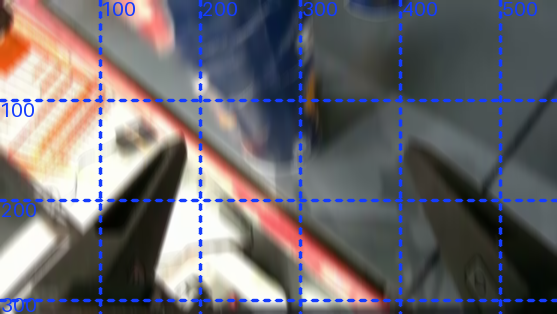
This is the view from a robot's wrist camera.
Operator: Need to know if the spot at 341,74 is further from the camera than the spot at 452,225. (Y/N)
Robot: Y
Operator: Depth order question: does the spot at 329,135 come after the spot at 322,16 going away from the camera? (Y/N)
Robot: N
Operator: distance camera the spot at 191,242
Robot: ~120 cm
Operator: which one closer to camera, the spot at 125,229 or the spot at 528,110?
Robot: The spot at 125,229
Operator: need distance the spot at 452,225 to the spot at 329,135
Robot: ~16 cm
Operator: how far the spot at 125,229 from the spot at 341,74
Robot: ~22 cm
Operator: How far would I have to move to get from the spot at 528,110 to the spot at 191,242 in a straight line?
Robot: ~119 cm
